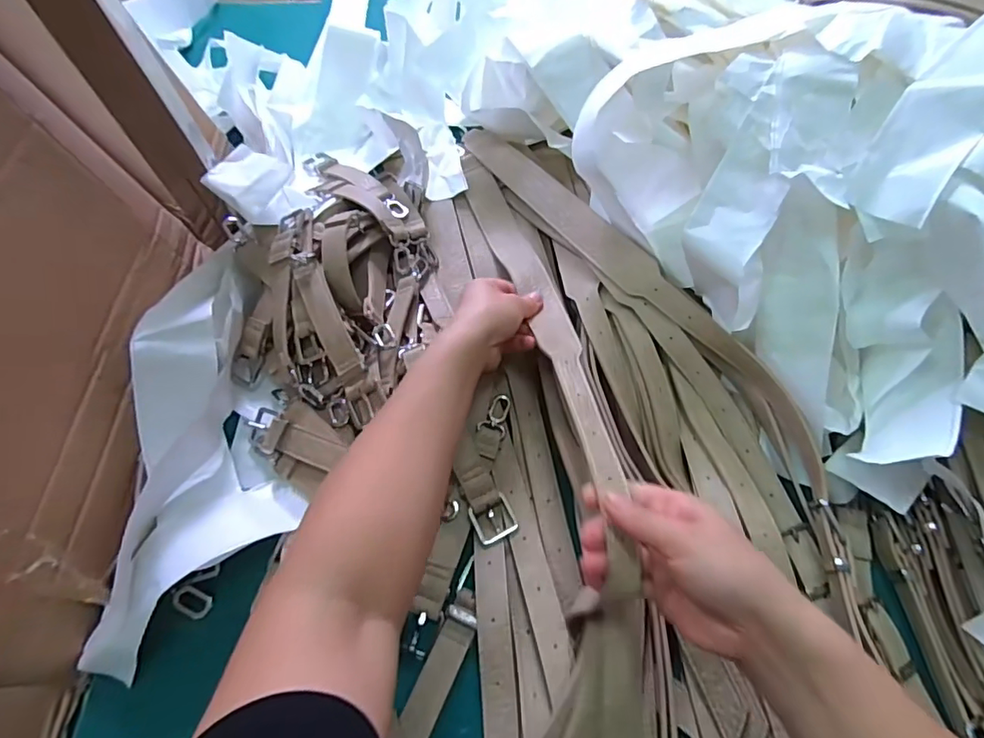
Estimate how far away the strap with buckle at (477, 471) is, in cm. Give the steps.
Edge pixels: (495, 395), (506, 539)
Actual span ≈ 12.1 cm
Apparent span = sqrt((506 - 495)^2 + (539 - 395)^2) = 144 px
Focal length ≈ 530 px
Depth = focal length * actual span / apparent span = 530 * 12.1 / 144 = 44.5 cm
